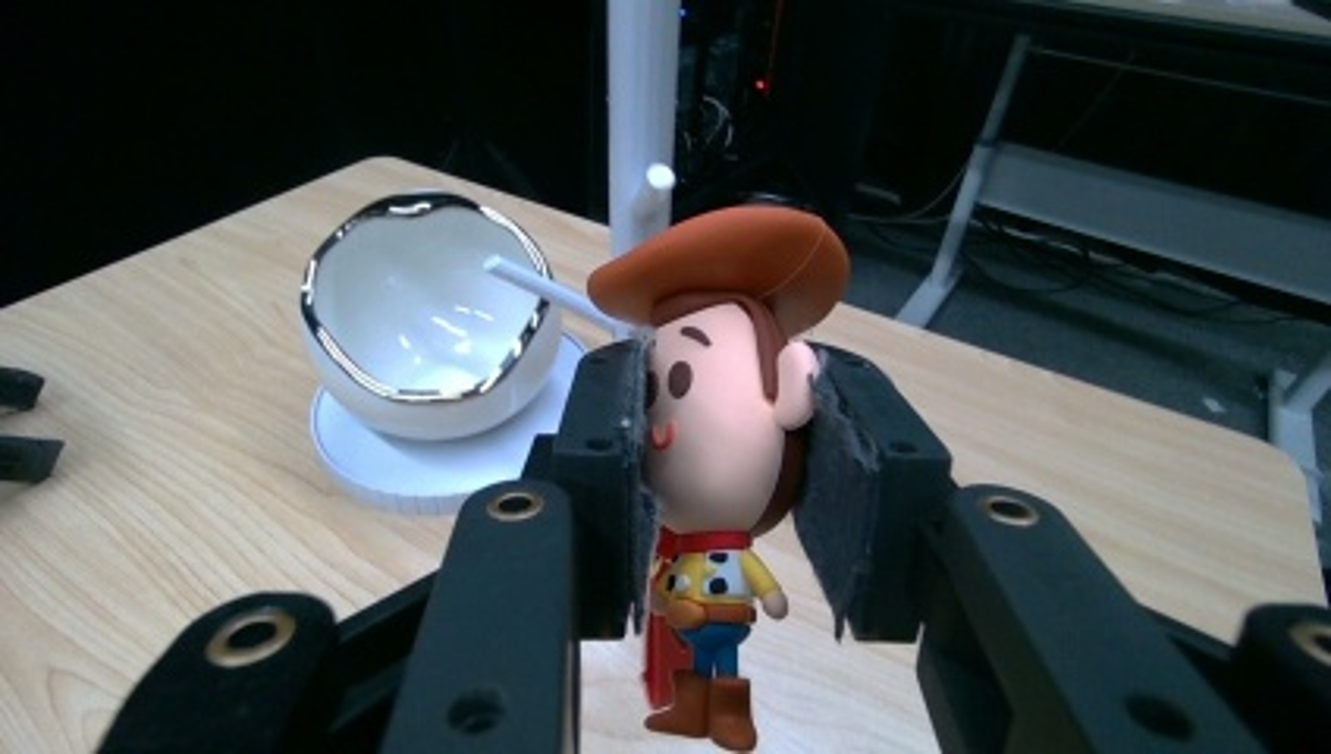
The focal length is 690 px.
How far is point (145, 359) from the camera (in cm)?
44.7
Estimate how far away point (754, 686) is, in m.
0.292
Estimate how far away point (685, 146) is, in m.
1.808
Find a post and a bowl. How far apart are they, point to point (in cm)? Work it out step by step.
Post: at (638, 95), depth: about 20.0 cm
Bowl: at (419, 322), depth: about 40.6 cm
Gap across the image: about 14.7 cm
Depth gap = 40.6 - 20.0 = 20.6 cm
Straight-line distance = sqrt(gap across the image^2 + depth gap^2) = sqrt(14.7^2 + 20.6^2) = 25.3 cm
